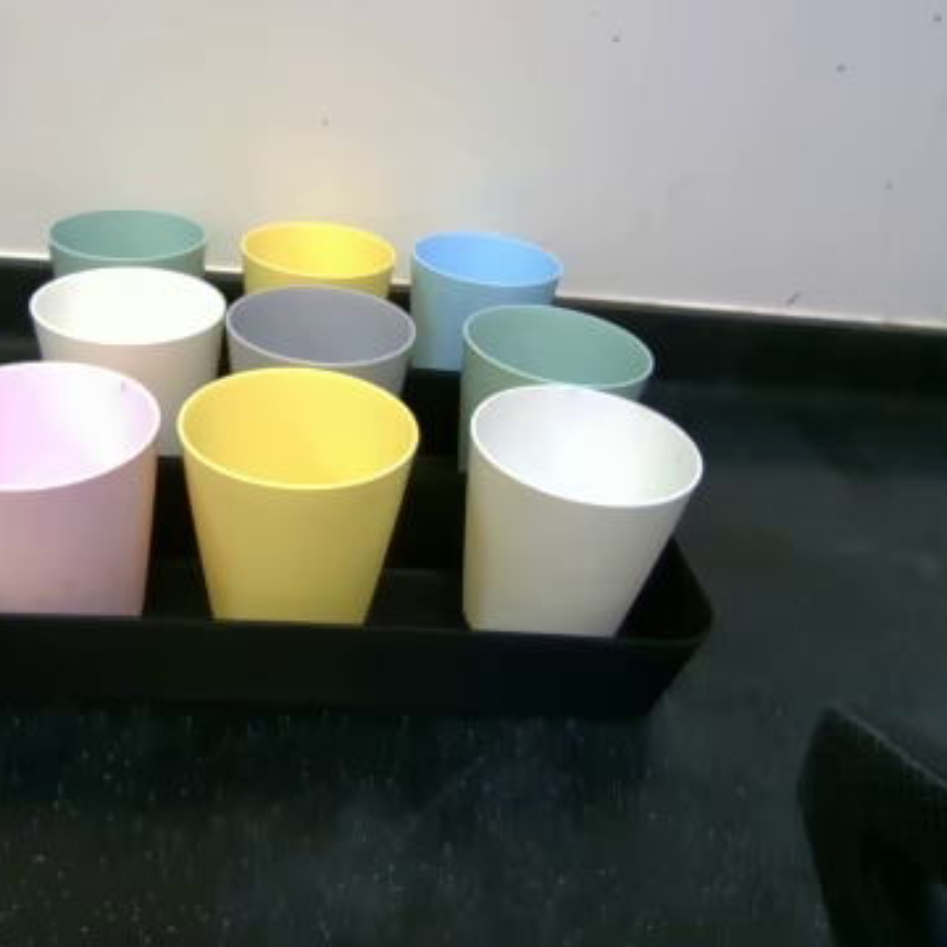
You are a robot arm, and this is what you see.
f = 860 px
<question>Suppose the pink cup @ (32, 435) got nudged directly toward the yellow cup @ (301, 435). Would it move to the left or right in the image?</question>
<answer>right</answer>
<question>Pulling the yellow cup @ (301, 435) to centre it in the picture: is the trailing edge its left or right side?</question>
<answer>left</answer>
<question>Should a gripper that must stay clear of the white cup @ (580, 464) avoid moving left from the pink cup @ (32, 435), as seen by the camera?</question>
<answer>no</answer>
